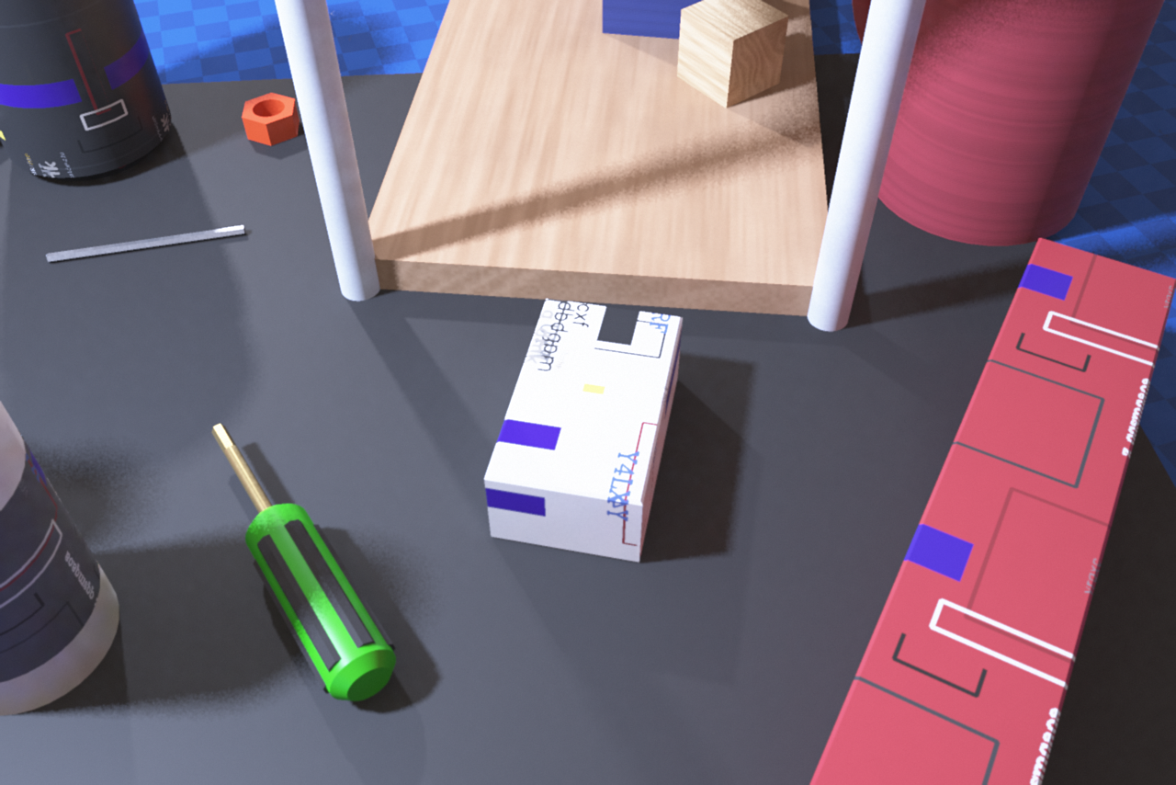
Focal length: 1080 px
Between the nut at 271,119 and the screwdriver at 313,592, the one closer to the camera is the screwdriver.
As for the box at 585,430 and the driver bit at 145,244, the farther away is the driver bit.
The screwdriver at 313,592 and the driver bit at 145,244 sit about 18 centimetres from each other.
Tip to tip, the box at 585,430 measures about 7 centimetres.
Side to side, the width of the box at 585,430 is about 4 centimetres.
